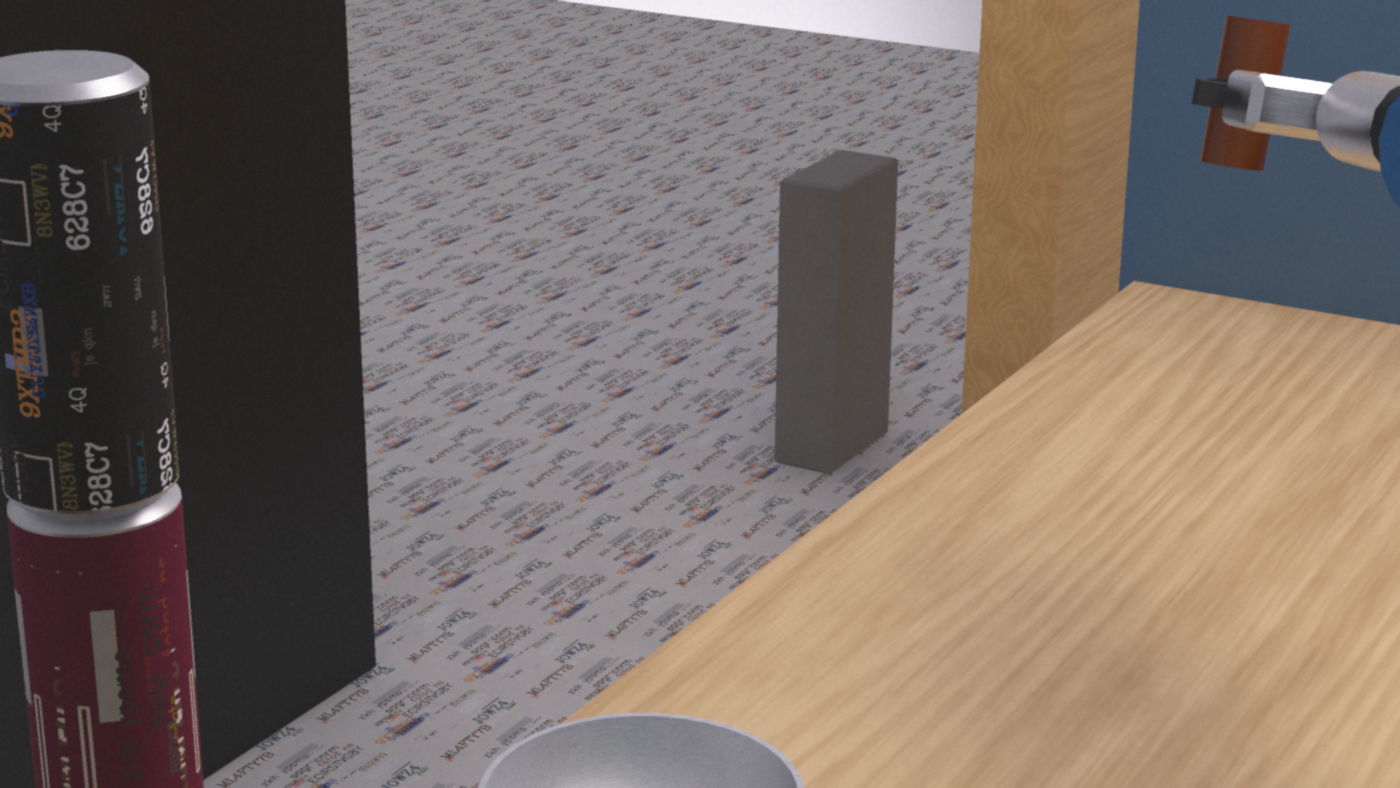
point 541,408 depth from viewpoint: 3.52 m
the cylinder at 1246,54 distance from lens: 1.22 m
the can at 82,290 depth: 0.69 m
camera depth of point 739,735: 1.07 m
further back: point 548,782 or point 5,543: point 5,543
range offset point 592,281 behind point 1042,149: 1.74 m
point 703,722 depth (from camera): 1.08 m
